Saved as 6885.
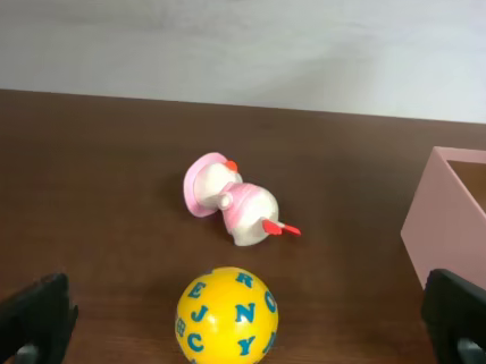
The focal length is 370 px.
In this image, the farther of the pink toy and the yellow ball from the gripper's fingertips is the pink toy.
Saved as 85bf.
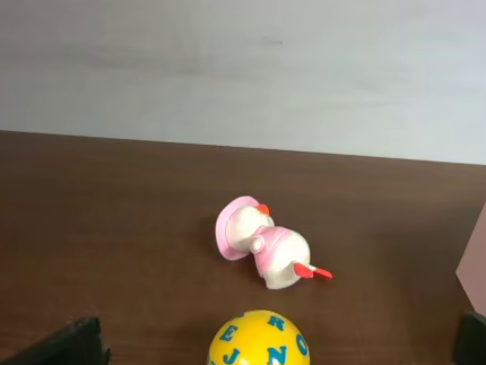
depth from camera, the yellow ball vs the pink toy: closer
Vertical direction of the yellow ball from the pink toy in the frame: down
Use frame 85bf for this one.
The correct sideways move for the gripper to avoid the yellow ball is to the right.
